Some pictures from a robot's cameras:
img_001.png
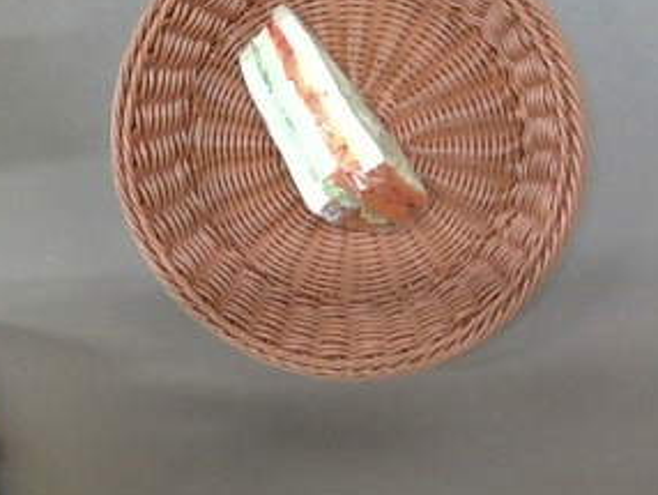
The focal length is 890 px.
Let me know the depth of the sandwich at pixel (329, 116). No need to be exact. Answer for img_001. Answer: Around 20 inches
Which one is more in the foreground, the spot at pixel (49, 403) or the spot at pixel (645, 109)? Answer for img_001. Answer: The spot at pixel (645, 109)
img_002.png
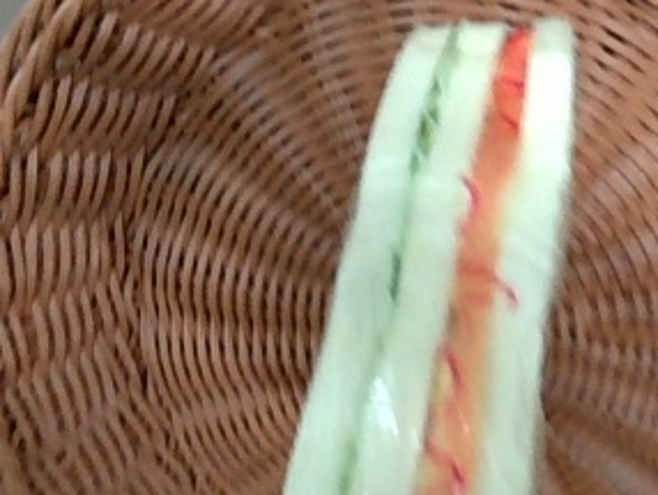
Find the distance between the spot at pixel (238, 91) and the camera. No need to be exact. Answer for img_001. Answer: Around 24 inches
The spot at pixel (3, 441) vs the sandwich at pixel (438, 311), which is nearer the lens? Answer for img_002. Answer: The sandwich at pixel (438, 311)
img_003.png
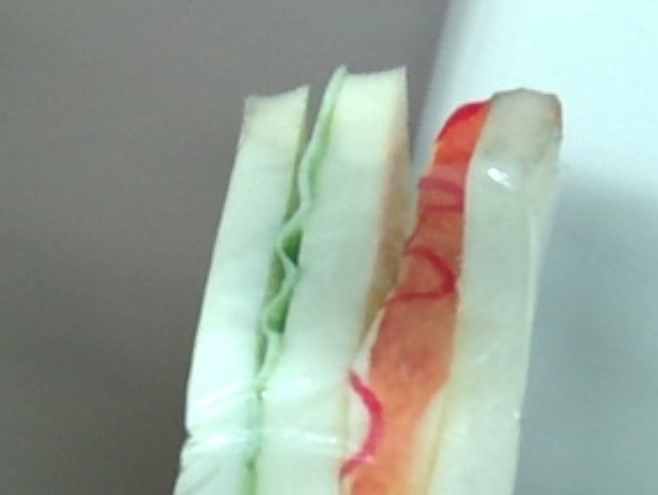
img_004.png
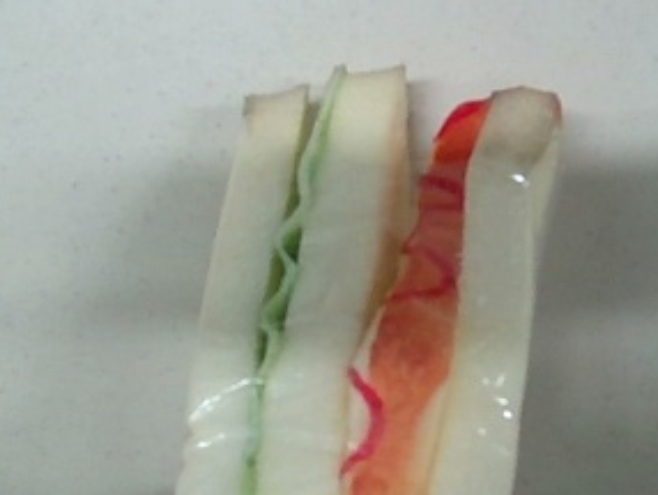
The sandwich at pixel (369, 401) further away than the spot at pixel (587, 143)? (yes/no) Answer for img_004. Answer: No
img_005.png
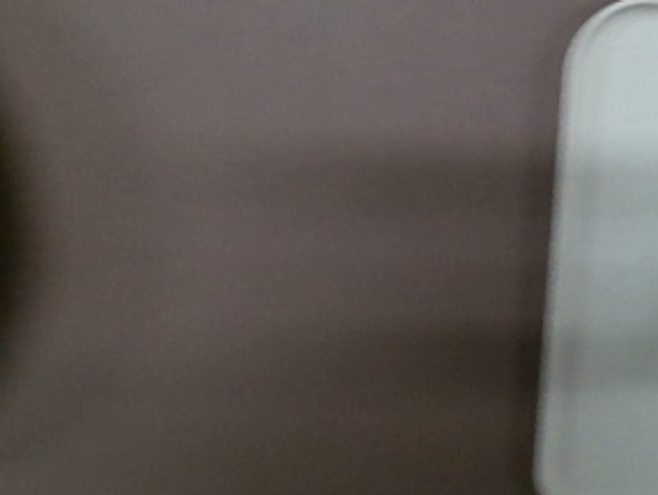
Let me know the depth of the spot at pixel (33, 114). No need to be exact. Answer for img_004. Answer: Around 7 inches
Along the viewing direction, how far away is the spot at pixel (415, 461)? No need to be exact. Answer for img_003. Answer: Around 4 inches
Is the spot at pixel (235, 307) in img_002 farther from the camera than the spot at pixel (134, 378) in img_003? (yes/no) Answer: No
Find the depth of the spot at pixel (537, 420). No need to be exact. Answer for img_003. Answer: Around 14 inches
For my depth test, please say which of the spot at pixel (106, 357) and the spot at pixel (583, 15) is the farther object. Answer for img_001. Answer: The spot at pixel (106, 357)
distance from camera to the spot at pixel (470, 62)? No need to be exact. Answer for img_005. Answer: Around 16 inches
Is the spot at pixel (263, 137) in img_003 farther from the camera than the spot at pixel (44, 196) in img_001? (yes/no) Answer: No
